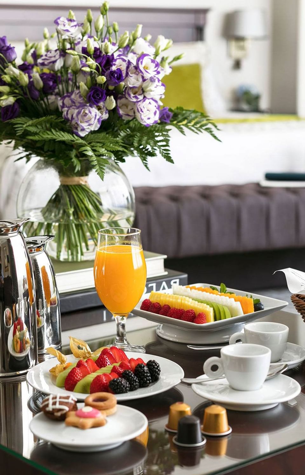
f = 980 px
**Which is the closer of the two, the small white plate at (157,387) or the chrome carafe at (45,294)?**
In the depth comparison of the small white plate at (157,387) and the chrome carafe at (45,294), the closer one is the small white plate.

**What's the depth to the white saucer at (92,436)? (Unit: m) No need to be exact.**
The estimated depth of the white saucer at (92,436) from the camera is 1.1 m.

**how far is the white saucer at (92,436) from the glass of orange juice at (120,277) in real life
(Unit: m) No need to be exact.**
A string stretched from the glass of orange juice at (120,277) to the white saucer at (92,436) would measure 0.4 m.

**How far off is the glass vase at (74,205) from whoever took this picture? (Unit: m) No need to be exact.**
Looking through the camera, the glass vase at (74,205) is about 1.8 m away.

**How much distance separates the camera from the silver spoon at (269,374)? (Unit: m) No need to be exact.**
The silver spoon at (269,374) lies at roughly 1.3 m from the camera.

